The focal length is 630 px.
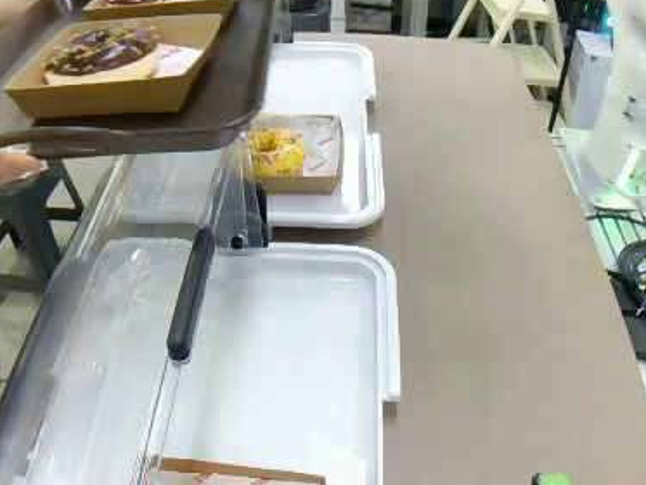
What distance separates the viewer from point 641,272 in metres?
0.851

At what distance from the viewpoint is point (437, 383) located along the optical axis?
536 millimetres

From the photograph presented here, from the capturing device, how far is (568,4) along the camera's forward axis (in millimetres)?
2276

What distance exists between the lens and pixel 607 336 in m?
0.582

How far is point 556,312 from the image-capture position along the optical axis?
60.5 centimetres

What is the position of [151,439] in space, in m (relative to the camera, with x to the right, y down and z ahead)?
(-0.136, 0.154, 0.466)

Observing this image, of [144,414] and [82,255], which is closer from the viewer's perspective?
[144,414]

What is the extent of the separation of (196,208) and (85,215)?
12.2 cm

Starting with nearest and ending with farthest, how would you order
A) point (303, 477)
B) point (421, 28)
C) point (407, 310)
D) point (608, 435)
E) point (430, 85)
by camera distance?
point (303, 477)
point (608, 435)
point (407, 310)
point (430, 85)
point (421, 28)

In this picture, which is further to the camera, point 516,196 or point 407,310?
point 516,196

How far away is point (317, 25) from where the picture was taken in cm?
250.3

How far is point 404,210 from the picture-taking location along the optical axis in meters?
0.714

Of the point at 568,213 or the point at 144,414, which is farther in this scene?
the point at 568,213

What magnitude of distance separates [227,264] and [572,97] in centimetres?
201.6

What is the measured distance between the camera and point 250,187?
1.937ft

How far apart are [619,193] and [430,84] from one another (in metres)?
0.369

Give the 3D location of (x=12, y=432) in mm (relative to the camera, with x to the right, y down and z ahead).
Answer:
(-255, 151, 455)

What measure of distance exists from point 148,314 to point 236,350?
9.9 centimetres

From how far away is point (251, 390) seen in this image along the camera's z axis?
52.2 cm

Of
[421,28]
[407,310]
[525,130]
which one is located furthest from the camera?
[421,28]

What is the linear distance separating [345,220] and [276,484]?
29.7 centimetres

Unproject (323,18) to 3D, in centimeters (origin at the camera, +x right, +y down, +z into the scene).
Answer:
(0.5, -93.2, 249.5)

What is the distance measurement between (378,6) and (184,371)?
10.284 ft
